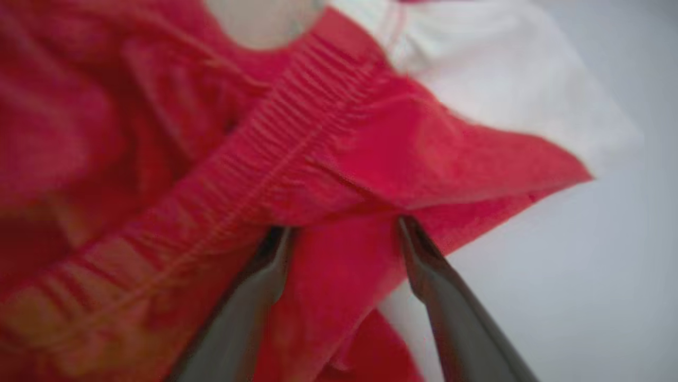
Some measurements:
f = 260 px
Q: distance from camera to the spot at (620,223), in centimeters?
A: It's roughly 13.1 centimeters from the lens.
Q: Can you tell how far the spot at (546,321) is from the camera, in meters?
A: Maybe 0.128 meters.
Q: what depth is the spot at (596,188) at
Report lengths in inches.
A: I'd estimate 5.2 inches.
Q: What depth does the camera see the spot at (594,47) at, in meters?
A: 0.121 meters from the camera.
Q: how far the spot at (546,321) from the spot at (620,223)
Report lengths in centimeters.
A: Roughly 6.7 centimeters in a straight line.
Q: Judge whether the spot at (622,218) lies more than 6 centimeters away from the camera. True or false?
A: True.
